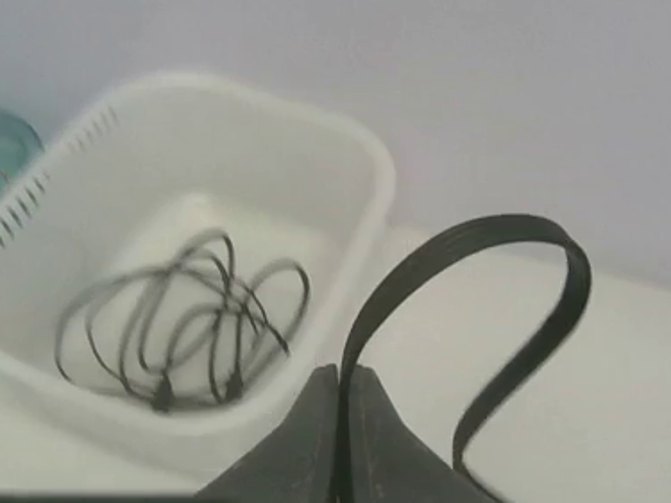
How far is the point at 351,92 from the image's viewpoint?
664 mm

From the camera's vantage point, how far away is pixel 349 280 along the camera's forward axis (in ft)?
1.799

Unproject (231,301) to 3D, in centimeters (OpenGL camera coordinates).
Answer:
(-10.3, -5.1, -69.5)

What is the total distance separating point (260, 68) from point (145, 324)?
0.875ft

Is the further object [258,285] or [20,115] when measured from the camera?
[20,115]

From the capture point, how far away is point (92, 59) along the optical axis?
2.332 ft

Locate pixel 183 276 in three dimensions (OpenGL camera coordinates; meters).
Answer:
(-0.155, -0.026, -0.715)

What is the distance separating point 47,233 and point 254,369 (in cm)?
22.1

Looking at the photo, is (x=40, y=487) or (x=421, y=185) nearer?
(x=40, y=487)

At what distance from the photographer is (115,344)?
65.8cm

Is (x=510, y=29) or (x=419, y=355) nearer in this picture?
(x=510, y=29)

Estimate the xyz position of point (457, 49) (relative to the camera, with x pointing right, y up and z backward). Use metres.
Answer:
(0.103, 0.170, -0.604)

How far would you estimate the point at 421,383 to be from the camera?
0.656m

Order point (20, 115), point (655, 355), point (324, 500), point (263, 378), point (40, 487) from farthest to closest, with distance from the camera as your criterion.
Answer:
point (20, 115) → point (655, 355) → point (263, 378) → point (40, 487) → point (324, 500)

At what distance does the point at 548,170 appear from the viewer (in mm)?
675

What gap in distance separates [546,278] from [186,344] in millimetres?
384

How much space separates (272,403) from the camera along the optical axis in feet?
1.558

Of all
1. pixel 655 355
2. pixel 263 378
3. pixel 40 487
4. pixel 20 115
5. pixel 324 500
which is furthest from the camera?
pixel 20 115

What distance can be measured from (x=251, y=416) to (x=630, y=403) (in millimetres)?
391

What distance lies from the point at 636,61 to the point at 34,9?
545 mm

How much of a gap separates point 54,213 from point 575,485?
1.707 ft

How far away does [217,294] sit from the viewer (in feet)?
2.305

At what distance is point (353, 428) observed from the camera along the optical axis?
0.103m
